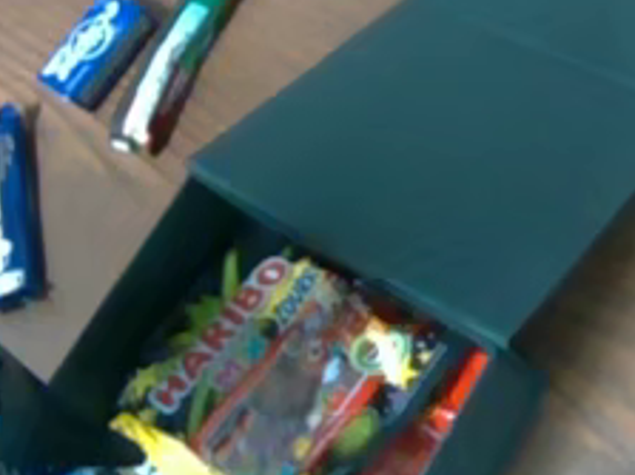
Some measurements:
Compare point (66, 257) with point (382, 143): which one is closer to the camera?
Point (382, 143)
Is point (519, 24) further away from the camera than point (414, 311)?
Yes
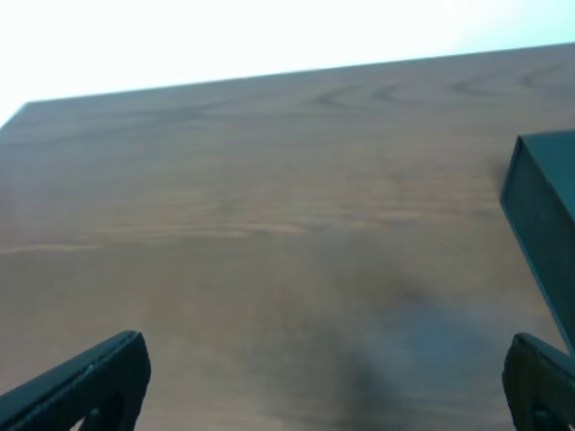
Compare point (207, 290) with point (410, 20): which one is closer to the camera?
Point (207, 290)
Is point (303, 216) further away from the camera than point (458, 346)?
Yes
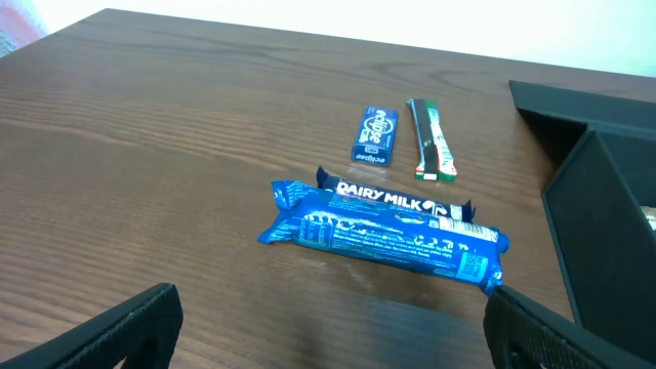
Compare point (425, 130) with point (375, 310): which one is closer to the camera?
Point (375, 310)
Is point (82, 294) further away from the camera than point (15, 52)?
No
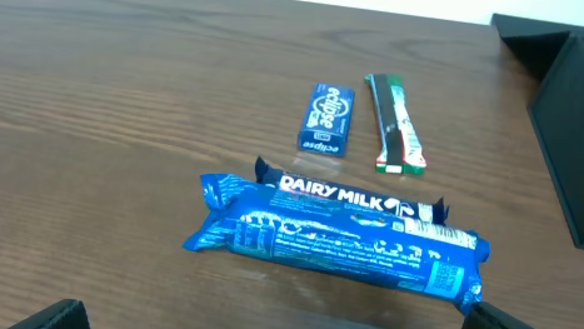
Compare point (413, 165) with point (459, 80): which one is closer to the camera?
Point (413, 165)
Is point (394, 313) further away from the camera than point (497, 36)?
No
